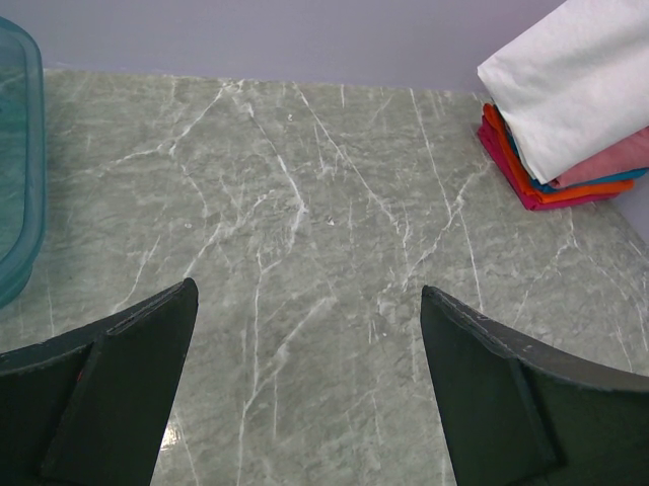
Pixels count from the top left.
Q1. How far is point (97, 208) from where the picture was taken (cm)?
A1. The camera sees point (97, 208) at a depth of 43.3 cm.

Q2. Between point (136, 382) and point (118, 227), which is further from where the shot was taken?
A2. In this photo, of point (118, 227) and point (136, 382), the more distant one is point (118, 227).

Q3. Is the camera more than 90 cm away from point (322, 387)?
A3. No.

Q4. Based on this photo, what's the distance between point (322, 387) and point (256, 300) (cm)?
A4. The vector from point (322, 387) to point (256, 300) has a length of 11.5 cm.

